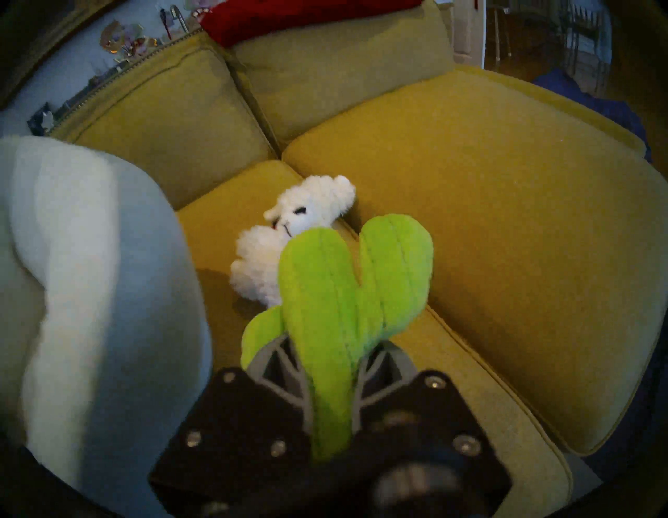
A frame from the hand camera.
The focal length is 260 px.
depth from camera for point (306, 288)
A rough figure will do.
approx. 4 inches
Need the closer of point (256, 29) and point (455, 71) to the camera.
point (256, 29)
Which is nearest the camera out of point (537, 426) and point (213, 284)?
point (537, 426)
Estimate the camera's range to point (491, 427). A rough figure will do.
approx. 8 inches
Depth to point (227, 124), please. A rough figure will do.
approx. 19 inches
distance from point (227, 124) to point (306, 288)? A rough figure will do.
approx. 21 inches
